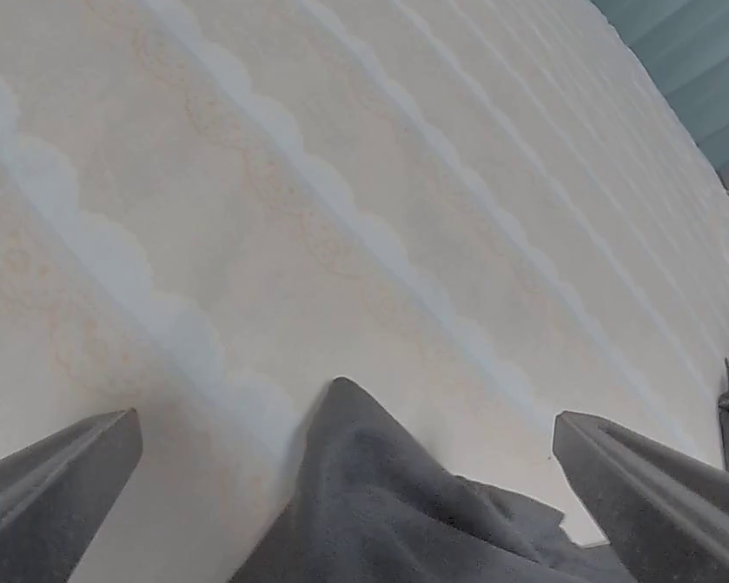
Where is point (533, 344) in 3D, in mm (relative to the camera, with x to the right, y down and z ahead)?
(77, 26, 203)

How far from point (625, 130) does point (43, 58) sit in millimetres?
569

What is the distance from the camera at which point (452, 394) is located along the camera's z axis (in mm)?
162

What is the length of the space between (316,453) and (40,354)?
0.07 metres

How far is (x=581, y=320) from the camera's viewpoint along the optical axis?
239 mm

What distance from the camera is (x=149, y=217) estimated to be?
0.374ft

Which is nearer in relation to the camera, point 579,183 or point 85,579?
point 85,579

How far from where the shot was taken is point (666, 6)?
1024 millimetres

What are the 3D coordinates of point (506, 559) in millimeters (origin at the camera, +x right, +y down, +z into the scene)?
(41, 80, 123)

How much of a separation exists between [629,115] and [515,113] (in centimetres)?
38.0

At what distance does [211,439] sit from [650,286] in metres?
0.35

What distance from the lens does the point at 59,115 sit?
103mm

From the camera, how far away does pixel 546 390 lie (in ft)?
0.65

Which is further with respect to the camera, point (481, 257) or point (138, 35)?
point (481, 257)

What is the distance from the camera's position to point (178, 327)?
0.366 ft

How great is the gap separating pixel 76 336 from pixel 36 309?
1.1cm

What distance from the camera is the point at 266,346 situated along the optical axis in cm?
12.5

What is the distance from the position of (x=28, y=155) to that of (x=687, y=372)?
0.43 m

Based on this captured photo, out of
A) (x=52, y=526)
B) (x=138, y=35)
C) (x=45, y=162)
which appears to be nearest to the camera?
(x=52, y=526)

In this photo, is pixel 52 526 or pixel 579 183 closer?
pixel 52 526

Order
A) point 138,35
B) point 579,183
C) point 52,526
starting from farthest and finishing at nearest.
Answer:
point 579,183
point 138,35
point 52,526

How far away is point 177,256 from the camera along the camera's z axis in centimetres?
11.6

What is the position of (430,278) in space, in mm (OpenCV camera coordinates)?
(25, -5, 175)
